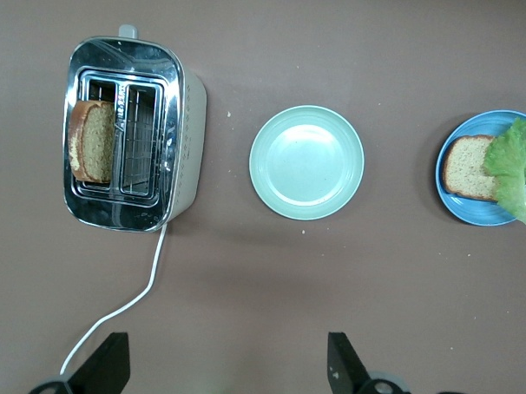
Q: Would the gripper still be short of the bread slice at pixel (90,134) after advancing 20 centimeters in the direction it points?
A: yes
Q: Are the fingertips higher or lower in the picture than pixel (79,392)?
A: higher
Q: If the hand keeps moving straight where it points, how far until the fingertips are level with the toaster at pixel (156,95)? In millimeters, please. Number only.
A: 275
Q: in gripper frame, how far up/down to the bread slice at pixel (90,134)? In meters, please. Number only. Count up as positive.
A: 0.135
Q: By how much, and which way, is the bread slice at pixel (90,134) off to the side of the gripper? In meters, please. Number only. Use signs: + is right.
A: -0.188
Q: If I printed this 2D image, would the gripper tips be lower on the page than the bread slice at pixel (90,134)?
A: yes
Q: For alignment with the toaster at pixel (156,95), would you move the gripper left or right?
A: left
